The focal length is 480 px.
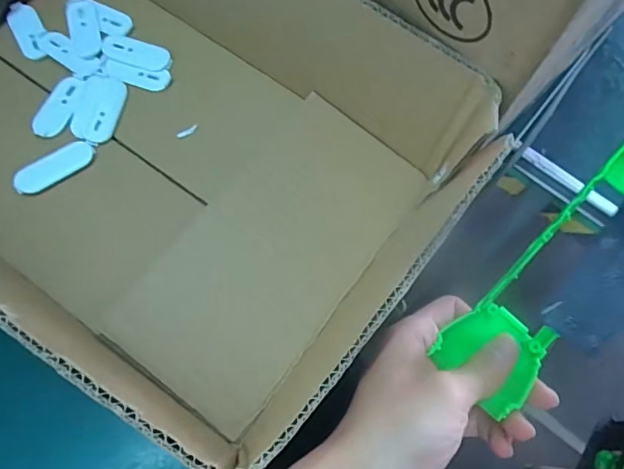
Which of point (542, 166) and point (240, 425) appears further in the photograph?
point (542, 166)

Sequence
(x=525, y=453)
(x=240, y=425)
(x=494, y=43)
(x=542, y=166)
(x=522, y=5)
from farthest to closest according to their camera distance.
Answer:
(x=525, y=453), (x=542, y=166), (x=240, y=425), (x=494, y=43), (x=522, y=5)

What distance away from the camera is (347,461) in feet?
0.716

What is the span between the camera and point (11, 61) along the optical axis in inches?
13.17

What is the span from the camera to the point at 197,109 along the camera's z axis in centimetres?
32.5

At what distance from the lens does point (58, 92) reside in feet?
1.061

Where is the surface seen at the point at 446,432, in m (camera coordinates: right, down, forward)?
(0.062, 0.091, 0.221)

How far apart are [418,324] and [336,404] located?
6.2cm

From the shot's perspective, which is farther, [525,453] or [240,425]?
[525,453]

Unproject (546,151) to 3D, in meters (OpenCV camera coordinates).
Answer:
(0.182, -0.064, 0.373)

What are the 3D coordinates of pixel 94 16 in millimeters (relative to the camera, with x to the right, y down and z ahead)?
(-156, -156, 345)

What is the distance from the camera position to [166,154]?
0.315 m

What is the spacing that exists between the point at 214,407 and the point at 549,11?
0.788ft

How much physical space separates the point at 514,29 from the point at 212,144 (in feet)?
0.619

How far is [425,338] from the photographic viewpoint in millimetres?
261

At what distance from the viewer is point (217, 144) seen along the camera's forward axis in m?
0.316

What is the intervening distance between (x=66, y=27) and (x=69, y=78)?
4.4cm

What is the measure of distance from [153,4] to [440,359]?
313mm

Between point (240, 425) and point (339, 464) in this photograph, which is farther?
point (240, 425)

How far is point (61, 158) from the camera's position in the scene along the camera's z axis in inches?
11.94

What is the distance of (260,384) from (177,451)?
0.296 ft

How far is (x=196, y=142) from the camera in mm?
318

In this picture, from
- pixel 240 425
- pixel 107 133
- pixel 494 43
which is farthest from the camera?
pixel 107 133
